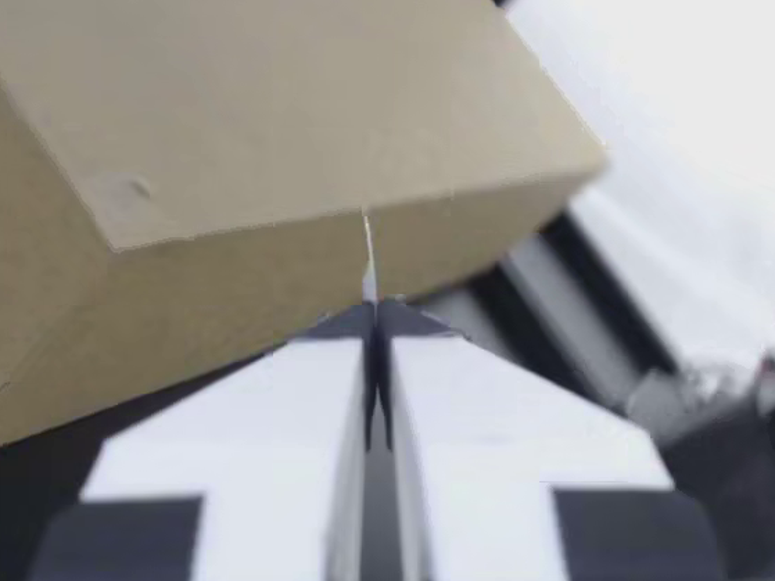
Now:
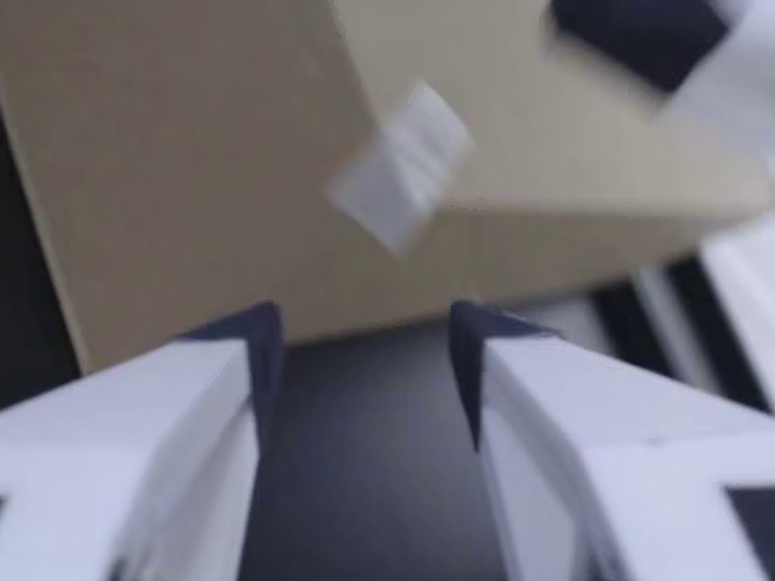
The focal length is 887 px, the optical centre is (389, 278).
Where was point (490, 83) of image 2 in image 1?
[223, 127]
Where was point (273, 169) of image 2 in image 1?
[17, 244]
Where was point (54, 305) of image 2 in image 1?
out of view
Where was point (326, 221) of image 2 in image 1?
[68, 279]
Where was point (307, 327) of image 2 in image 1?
[141, 377]
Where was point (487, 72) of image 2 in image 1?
[220, 118]
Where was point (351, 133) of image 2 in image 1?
[65, 200]
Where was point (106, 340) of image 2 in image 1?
out of view
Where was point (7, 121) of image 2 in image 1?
out of view
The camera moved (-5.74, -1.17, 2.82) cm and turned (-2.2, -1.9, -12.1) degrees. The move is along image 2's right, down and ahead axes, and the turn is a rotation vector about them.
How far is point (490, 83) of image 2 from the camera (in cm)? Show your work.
Same point in image 1: (223, 127)
Lens distortion: small
With the camera's turn undone = (223, 127) rotated by (2.2, 1.9, 12.1) degrees = (291, 64)
Parallax in x = 291 - 490 = -199 px
Pixels from centre = 291 - 389 = -98 px
Depth = (focal length × move right - pixels from centre × move ahead) / parallax = (887 × (-5.74) - (-98) × 2.82) / (-199) = (-5091.38 - (-276.36)) / (-199) = -4815.02 / (-199) = 24.2 cm
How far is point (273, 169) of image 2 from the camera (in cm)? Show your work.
Same point in image 1: (17, 244)
Lens distortion: small
With the camera's turn undone = (17, 244) rotated by (2.2, 1.9, 12.1) degrees = (68, 137)
Parallax in x = 68 - 273 = -205 px
Pixels from centre = 68 - 389 = -321 px
Depth = (focal length × move right - pixels from centre × move ahead) / parallax = (887 × (-5.74) - (-321) × 2.82) / (-205) = (-5091.38 - (-905.22)) / (-205) = -4186.16 / (-205) = 20.4 cm
